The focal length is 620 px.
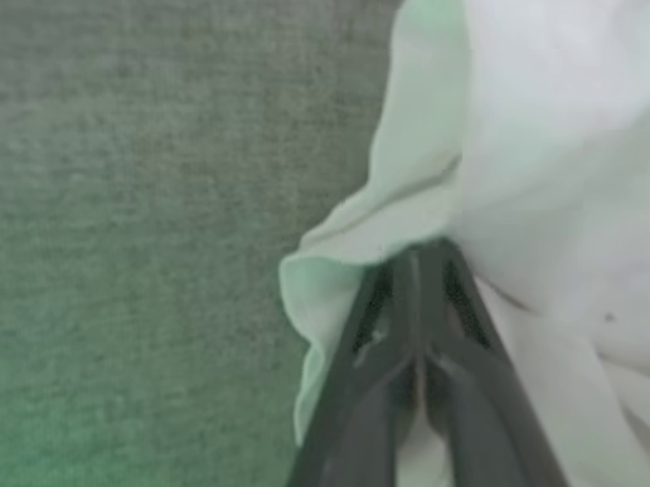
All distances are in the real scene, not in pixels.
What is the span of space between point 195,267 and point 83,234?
0.015 m

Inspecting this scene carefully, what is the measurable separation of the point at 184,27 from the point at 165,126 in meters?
0.013

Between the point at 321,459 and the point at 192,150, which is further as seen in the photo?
the point at 192,150

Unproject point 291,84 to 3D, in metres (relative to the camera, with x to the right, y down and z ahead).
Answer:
(-0.004, -0.021, 0.083)

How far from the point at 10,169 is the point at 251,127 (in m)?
0.030

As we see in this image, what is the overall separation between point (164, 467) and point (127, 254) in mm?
32

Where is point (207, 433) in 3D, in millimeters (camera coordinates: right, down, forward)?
(-16, 27, 96)

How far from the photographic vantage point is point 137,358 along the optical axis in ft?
0.302

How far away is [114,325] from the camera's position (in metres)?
0.090

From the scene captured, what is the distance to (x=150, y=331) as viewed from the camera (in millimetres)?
91

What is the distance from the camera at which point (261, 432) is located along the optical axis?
0.097 m

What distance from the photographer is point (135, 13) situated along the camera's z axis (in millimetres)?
80

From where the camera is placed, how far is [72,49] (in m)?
0.081

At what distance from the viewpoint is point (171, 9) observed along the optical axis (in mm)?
80

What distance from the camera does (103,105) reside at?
0.083 meters

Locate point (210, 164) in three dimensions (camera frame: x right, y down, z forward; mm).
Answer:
(-15, -11, 85)

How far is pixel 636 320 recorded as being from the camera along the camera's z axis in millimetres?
97

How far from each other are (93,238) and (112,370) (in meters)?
0.019

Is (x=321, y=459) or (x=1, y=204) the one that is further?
(x=1, y=204)

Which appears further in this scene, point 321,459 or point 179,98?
point 179,98

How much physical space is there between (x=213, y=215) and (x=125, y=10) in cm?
2.9
